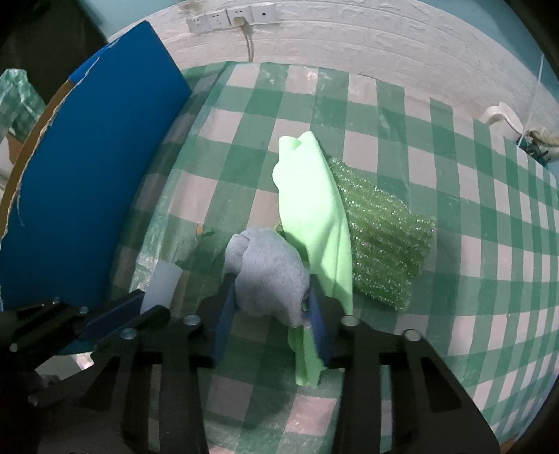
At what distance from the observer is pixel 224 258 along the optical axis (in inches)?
5.81

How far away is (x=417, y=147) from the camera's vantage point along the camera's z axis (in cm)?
15.2

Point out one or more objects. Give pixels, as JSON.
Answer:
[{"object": "wall sockets", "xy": [232, 17]}, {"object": "checkered tablecloth", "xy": [454, 279]}]

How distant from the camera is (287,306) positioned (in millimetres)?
103

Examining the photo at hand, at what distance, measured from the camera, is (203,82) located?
0.205 metres

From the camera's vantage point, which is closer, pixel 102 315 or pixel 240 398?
pixel 102 315

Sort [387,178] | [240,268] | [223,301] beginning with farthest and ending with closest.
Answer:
[387,178] > [240,268] > [223,301]

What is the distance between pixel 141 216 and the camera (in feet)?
0.539

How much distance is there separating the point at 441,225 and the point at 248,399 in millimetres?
203

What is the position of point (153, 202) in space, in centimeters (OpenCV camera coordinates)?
(-10.0, -2.1, 16.6)

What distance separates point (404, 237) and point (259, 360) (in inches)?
5.24

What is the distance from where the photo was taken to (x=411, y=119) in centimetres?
15.5

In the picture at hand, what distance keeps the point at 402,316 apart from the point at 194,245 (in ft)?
0.530

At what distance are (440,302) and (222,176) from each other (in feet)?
0.665

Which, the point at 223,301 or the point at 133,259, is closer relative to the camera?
the point at 223,301

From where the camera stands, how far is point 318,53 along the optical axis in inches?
21.59

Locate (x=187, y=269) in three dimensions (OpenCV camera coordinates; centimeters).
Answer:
(-5.9, 3.0, 14.5)

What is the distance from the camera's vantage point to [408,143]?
0.154 m
